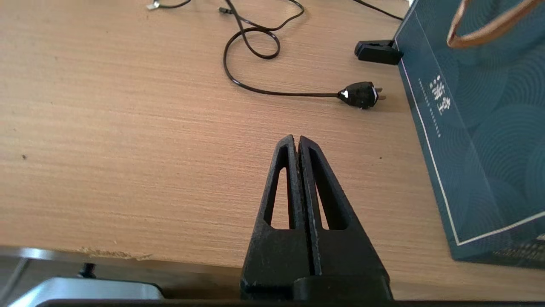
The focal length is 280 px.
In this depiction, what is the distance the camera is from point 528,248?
208mm
